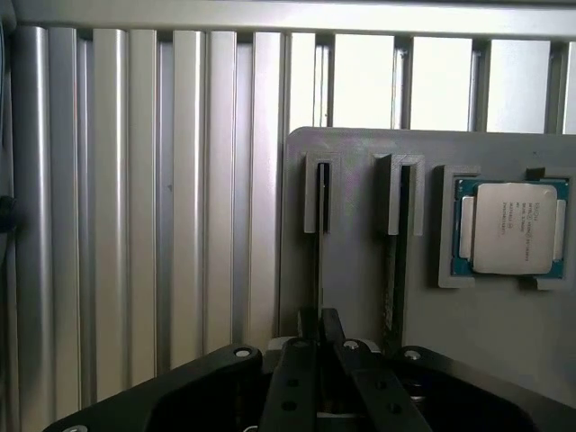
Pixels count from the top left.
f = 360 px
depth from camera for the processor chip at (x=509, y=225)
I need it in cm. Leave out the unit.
16.1
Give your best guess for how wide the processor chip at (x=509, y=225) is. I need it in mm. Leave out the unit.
51
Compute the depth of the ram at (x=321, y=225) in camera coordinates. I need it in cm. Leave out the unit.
15.4
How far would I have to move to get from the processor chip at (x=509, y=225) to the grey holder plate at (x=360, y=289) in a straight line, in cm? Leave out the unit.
7.5
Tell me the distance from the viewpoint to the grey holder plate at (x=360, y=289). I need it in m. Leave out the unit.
0.177
